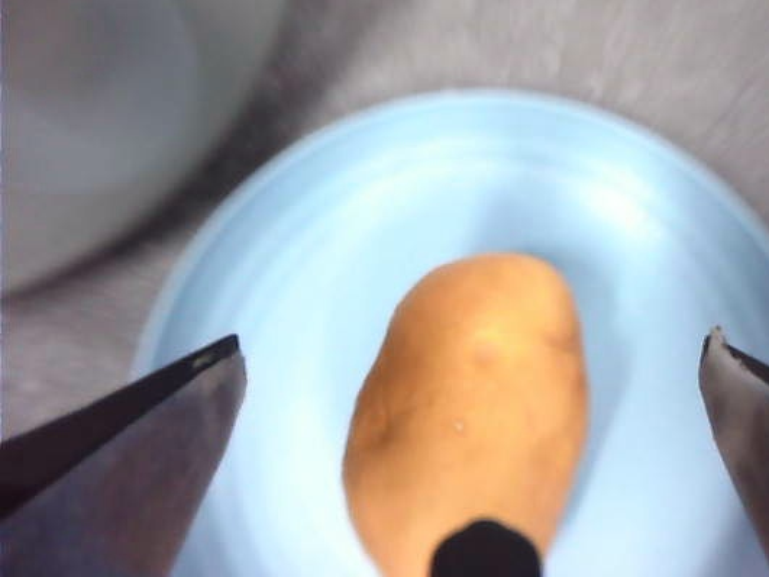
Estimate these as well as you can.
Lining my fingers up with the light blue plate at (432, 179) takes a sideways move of 15 mm to the left.
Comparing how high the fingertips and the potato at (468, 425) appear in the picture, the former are higher.
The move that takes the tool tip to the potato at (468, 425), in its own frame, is 1 mm to the left, 26 mm down and 10 mm forward.
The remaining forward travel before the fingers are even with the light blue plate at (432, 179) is 103 mm.
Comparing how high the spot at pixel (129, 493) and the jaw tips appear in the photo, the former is lower.
